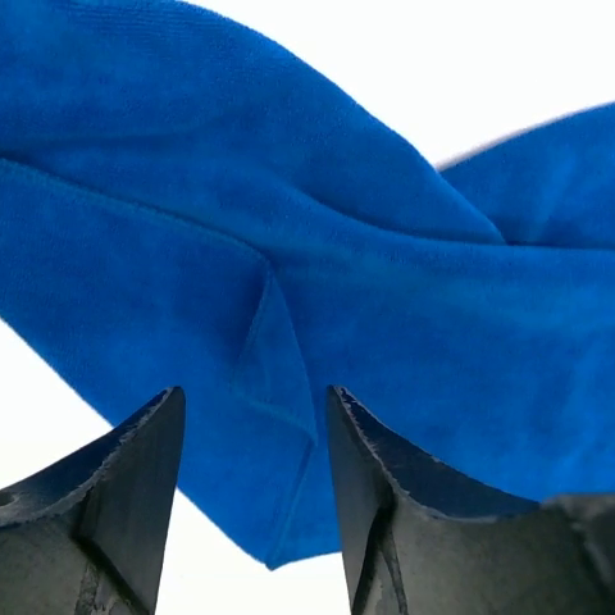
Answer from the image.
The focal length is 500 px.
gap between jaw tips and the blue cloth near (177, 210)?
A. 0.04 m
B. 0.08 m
B
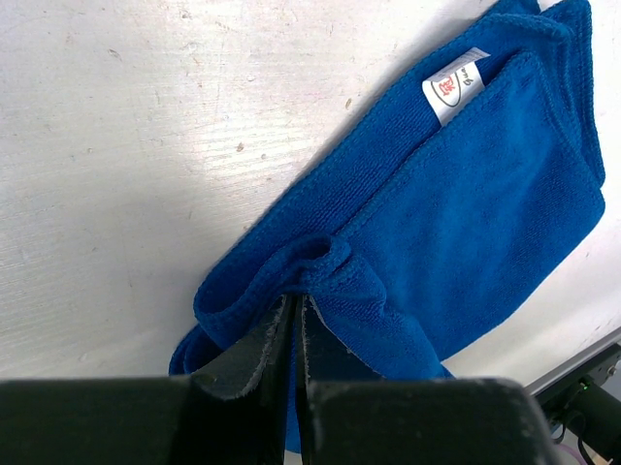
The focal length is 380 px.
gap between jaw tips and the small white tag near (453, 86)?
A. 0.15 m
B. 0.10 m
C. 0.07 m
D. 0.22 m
B
